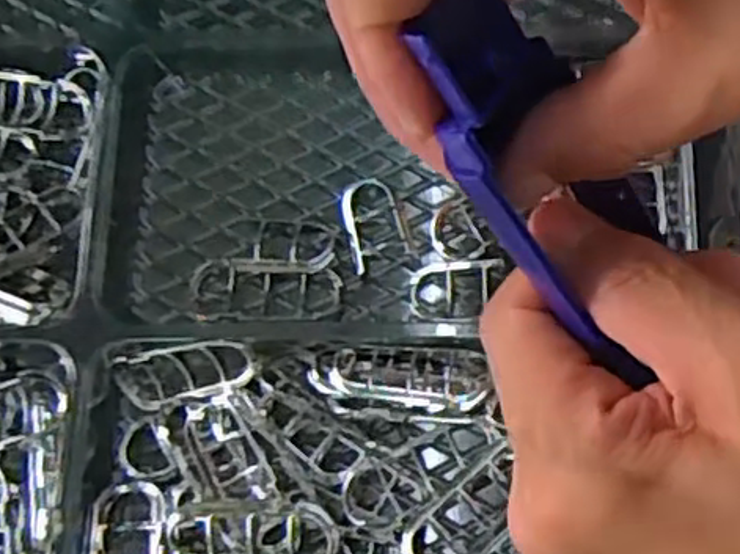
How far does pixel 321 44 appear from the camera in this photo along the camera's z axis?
361 millimetres

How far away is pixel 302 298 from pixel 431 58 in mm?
173

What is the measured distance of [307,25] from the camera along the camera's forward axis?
1.203 feet

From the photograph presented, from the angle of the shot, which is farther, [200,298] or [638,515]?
[200,298]

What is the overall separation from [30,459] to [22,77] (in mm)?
135

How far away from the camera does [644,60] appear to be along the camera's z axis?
7.44 inches

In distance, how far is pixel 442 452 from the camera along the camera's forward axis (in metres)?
0.328

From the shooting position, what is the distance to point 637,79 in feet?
0.628

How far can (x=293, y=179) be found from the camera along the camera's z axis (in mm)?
358

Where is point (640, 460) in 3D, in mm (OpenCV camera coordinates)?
(58, 39, 200)

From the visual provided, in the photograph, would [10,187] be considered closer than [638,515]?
No

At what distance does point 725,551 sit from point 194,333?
0.192 metres

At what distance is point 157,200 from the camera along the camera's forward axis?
1.199 ft

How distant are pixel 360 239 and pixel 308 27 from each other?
8.6cm

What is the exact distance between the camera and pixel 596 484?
19.9cm

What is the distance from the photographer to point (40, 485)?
33.0cm

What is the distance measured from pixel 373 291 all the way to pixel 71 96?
13.1 centimetres

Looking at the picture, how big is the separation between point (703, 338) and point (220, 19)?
0.800 feet

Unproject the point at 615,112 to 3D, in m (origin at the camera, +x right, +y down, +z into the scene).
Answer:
(0.052, -0.035, 0.196)

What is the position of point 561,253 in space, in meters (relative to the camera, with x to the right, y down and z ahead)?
(0.045, -0.005, 0.220)

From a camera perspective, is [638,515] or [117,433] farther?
[117,433]
